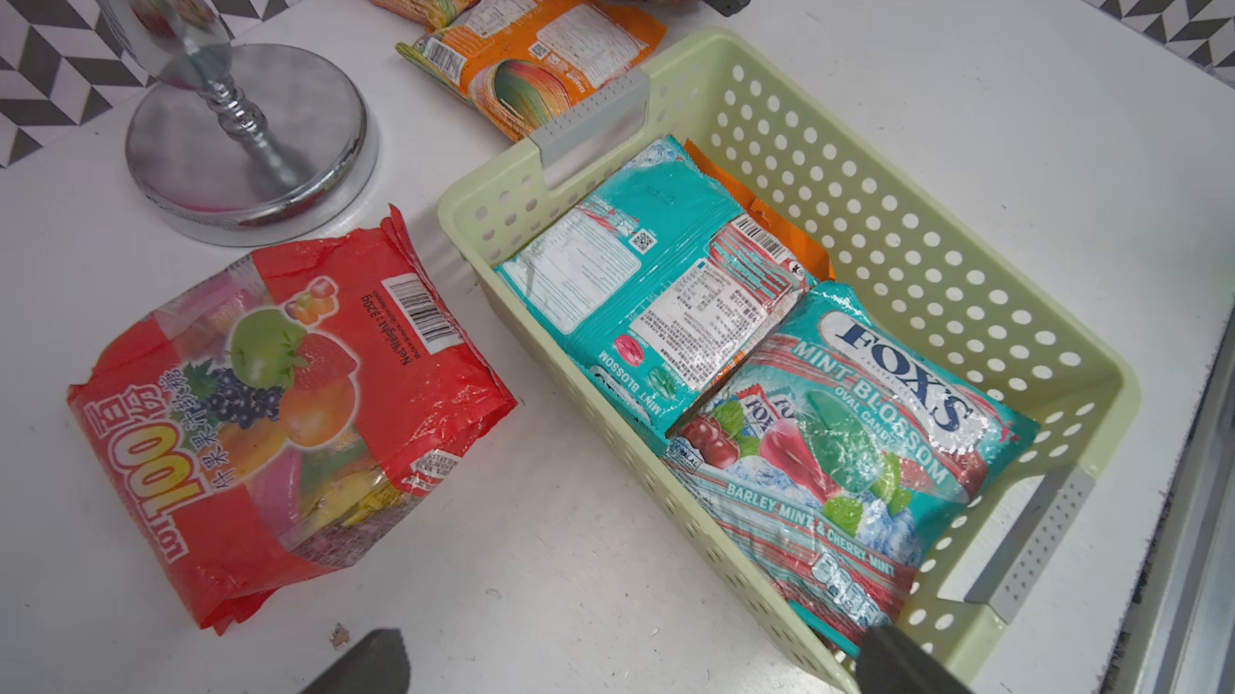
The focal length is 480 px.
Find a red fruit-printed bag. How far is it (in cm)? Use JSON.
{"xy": [295, 398], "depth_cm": 22.5}
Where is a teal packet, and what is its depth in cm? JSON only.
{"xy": [656, 279], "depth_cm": 27.6}
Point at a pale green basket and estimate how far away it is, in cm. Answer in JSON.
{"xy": [708, 92], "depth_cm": 32.0}
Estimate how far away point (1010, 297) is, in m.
0.25
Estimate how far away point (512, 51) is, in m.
0.34
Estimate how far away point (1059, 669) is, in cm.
25.7
